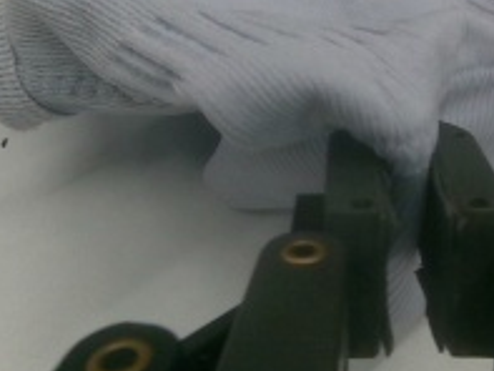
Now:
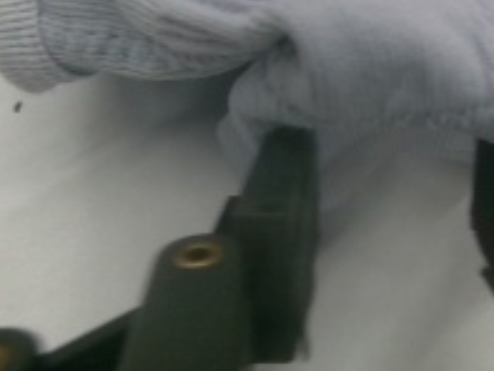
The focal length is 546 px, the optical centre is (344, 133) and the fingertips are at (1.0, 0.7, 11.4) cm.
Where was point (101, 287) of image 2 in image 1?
[80, 291]
